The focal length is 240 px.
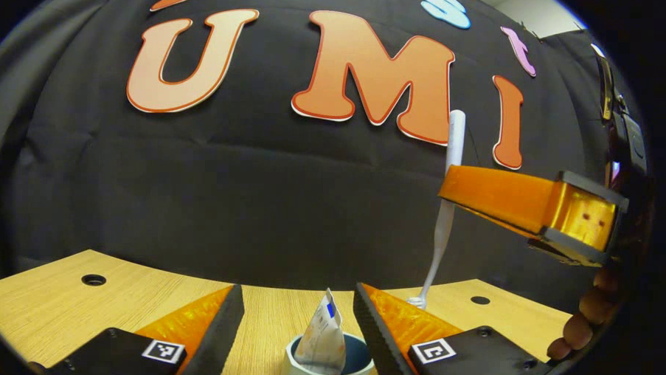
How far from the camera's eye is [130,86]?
13.54 inches

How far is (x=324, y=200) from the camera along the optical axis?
0.484 m

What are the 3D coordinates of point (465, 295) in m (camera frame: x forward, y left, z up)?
(0.512, -0.384, -0.333)

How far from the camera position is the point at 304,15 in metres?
0.414

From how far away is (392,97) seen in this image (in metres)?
0.473

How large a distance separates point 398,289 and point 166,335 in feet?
1.947

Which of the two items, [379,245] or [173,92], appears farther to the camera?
[379,245]

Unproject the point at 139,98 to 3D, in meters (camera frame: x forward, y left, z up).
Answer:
(0.354, 0.427, 0.238)

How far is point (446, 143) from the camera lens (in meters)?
0.521

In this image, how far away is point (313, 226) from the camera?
486 mm

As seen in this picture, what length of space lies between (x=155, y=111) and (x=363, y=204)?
1.683 ft

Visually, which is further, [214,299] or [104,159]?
[104,159]

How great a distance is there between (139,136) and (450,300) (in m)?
0.878

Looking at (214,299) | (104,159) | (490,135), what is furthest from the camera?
(490,135)

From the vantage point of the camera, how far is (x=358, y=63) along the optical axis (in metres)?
0.448

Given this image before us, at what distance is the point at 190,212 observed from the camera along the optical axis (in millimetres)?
422

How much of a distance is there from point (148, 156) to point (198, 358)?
19.80 inches
